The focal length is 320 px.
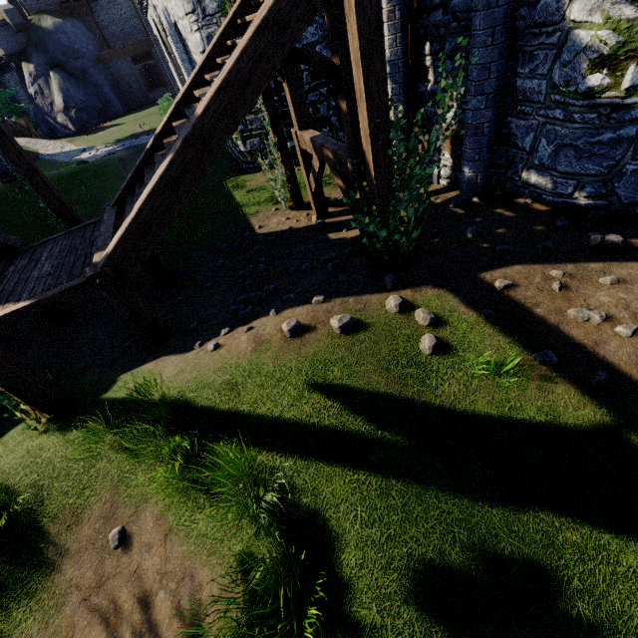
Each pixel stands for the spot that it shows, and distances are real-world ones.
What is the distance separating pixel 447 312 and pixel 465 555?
10.1ft

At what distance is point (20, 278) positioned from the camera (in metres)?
6.17

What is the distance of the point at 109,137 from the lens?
103 ft

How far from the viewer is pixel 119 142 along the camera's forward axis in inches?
1110

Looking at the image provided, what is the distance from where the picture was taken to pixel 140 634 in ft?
10.6

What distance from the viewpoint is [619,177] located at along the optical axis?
5.50m

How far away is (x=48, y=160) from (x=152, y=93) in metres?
17.9

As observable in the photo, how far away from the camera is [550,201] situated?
6.34 m

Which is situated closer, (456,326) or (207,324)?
(456,326)

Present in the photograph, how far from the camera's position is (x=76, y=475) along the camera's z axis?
4152 millimetres

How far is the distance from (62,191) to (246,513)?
734 inches

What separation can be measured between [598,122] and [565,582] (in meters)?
6.42

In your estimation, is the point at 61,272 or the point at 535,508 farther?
the point at 61,272

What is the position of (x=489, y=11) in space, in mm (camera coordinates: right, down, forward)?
(2833, -5095, 5285)

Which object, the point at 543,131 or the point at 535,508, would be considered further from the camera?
the point at 543,131

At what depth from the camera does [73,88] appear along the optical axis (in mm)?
37156

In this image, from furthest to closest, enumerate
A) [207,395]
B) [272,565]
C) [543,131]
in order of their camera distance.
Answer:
[543,131]
[207,395]
[272,565]

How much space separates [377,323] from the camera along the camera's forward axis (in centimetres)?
492

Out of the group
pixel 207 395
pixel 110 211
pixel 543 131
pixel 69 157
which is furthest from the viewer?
pixel 69 157

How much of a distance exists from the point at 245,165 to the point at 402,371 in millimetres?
13769

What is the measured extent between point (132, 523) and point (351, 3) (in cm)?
642

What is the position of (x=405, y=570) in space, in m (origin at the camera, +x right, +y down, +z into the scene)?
(0.79, 2.30, 2.92)

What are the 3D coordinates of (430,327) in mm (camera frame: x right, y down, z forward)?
(1662, 127, 4770)
